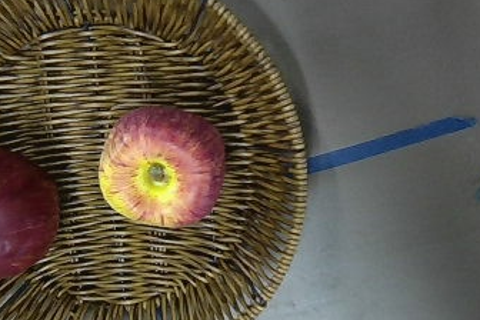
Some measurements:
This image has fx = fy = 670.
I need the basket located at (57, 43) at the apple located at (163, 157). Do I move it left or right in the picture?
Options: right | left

right

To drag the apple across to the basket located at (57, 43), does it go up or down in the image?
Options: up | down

up

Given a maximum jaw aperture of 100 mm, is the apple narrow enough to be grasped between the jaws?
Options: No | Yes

Yes

